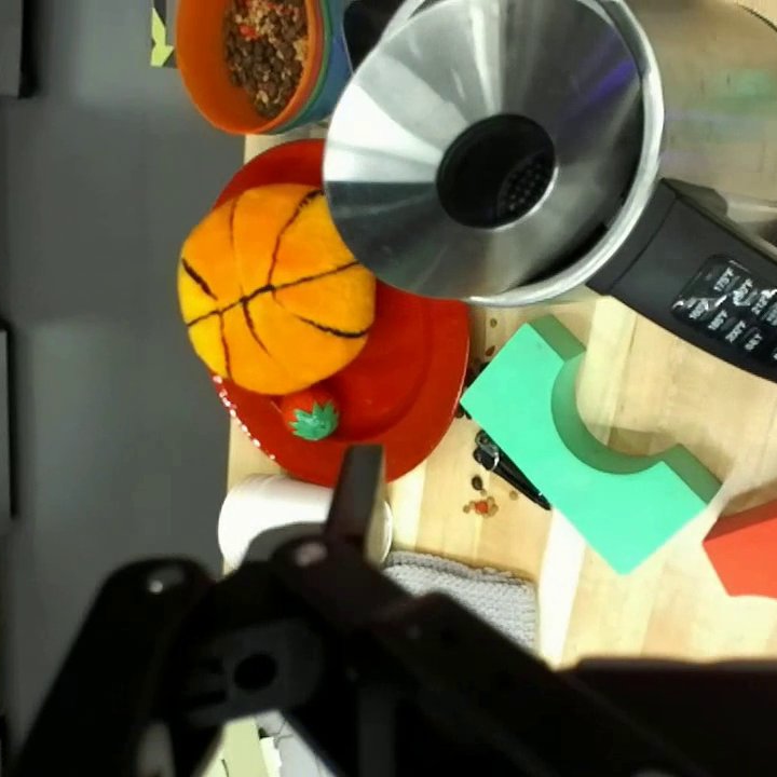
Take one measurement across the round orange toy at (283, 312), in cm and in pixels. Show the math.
Real size ~ 13.3 cm
Opposite edges: (218, 207), (325, 378)
Apparent size = sqrt((325 - 218)**2 + (378 - 207)**2) = 202 px
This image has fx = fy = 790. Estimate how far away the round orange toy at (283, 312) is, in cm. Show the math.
Depth = focal length * real size / apparent size = 790 * 13.3 / 202 = 52.0 cm
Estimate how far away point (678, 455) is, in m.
0.47
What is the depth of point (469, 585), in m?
0.58
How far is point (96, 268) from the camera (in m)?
2.22
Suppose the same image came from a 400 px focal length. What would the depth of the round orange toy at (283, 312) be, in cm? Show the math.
Depth = focal length * real size / apparent size = 400 * 13.3 / 202 = 26.3 cm
